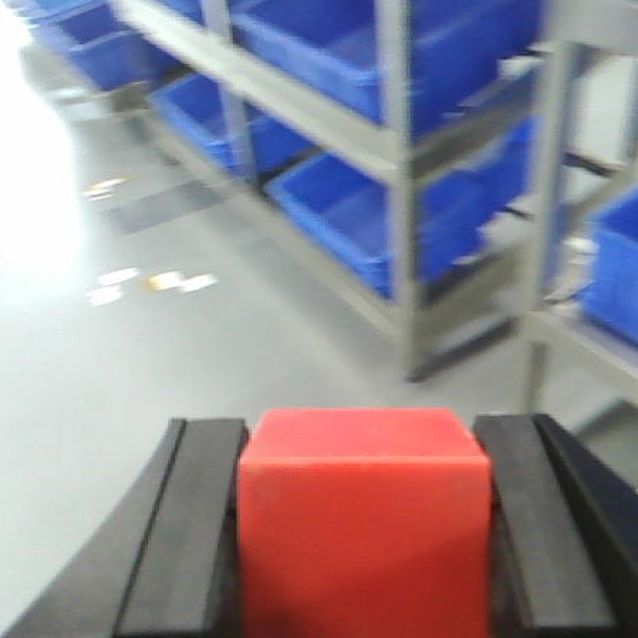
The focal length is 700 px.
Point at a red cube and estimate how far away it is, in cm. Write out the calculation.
Pixel: (364, 506)
Opposite edges: (239, 523), (489, 523)
Size in pixels = 489 - 239 = 250 px
Real size ≈ 3.3 cm
Depth = focal length · real size / size in pixels = 700 · 3.3 / 250 = 9.2 cm
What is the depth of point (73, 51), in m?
2.267
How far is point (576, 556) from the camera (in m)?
0.081
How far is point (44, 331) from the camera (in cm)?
170.9
